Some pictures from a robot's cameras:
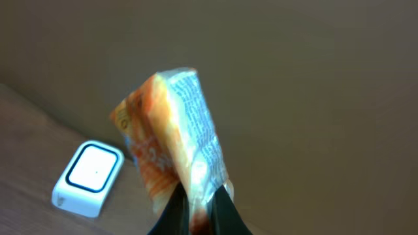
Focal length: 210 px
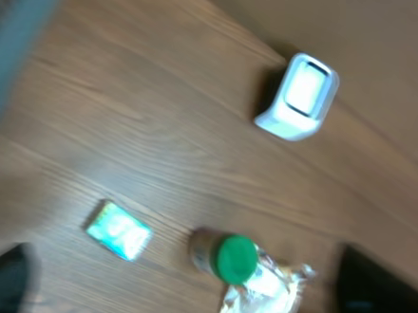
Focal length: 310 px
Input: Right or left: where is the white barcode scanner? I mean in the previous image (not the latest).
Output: Left.
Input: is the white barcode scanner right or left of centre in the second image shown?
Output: Right.
